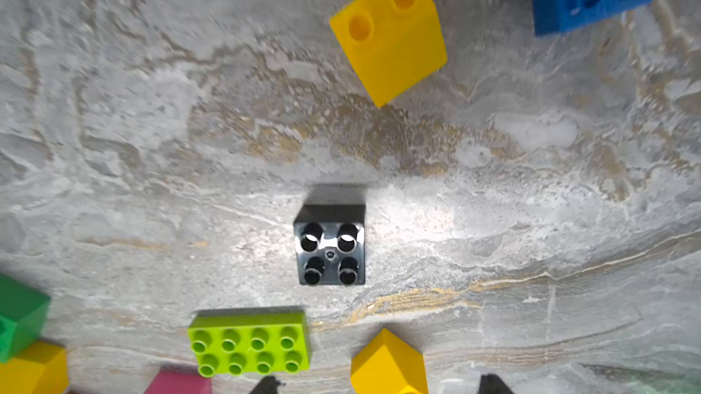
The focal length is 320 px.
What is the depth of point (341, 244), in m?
0.141
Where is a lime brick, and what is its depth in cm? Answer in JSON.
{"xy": [260, 343], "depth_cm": 17.4}
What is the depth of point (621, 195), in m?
0.156
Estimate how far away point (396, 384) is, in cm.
16.5
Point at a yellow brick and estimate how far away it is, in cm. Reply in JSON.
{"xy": [388, 33], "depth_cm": 10.5}
